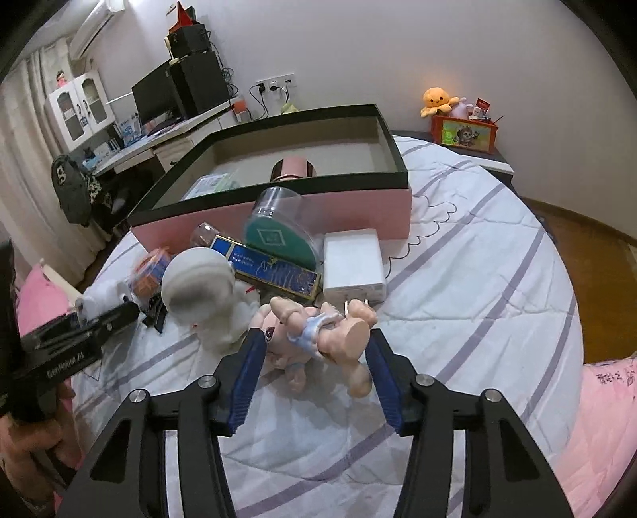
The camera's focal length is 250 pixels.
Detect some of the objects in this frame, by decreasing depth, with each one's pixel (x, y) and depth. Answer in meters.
red storage box: [476, 135]; 0.833 m
orange octopus plush toy: [436, 100]; 0.812 m
pink and black box: [346, 161]; 0.286 m
blue and gold box: [256, 267]; 0.159 m
green round container: [272, 228]; 0.145 m
white astronaut figurine: [200, 289]; 0.121 m
baby doll figurine: [296, 333]; 0.107 m

